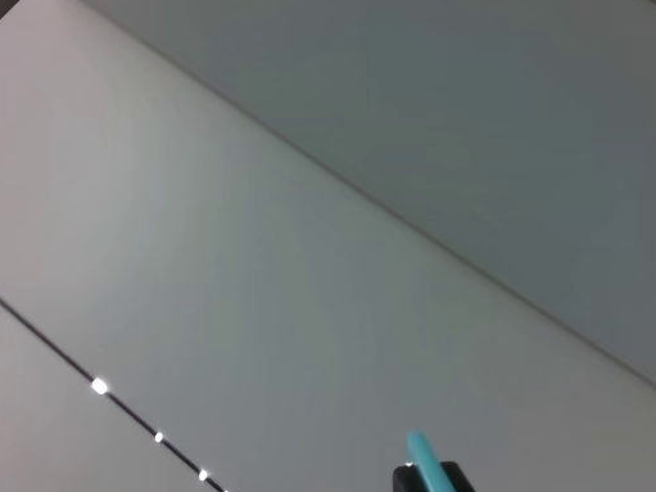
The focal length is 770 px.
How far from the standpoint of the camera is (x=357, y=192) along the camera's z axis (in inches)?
35.51

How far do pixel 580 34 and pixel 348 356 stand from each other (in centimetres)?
42.7

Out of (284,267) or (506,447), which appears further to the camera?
(284,267)

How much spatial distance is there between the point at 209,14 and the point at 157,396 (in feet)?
1.337

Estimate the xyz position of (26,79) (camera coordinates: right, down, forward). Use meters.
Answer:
(-0.383, -0.212, 1.017)

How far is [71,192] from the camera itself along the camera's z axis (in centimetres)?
94.7

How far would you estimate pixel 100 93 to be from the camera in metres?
0.997

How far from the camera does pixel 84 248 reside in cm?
91.6

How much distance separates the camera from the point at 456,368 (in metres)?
0.807

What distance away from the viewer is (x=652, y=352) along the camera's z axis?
28.81 inches

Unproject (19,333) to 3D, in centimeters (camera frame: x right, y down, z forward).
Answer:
(-34.3, 9.8, 88.2)

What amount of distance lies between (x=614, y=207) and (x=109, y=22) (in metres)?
0.708

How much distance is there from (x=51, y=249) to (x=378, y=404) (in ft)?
1.384

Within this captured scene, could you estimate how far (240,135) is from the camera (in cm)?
95.2

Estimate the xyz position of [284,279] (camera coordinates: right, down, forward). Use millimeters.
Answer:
(-49, 38, 872)

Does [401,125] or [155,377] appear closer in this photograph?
[401,125]

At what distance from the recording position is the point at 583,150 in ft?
1.956

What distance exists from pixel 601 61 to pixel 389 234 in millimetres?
388

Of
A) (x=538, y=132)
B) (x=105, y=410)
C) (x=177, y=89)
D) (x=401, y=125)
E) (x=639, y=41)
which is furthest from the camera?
(x=177, y=89)

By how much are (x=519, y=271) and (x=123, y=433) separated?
1.462ft

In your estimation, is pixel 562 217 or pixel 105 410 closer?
pixel 562 217

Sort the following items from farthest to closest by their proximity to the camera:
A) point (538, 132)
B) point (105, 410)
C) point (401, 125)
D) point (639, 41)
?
point (105, 410) → point (401, 125) → point (538, 132) → point (639, 41)

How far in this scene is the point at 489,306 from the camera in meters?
0.830
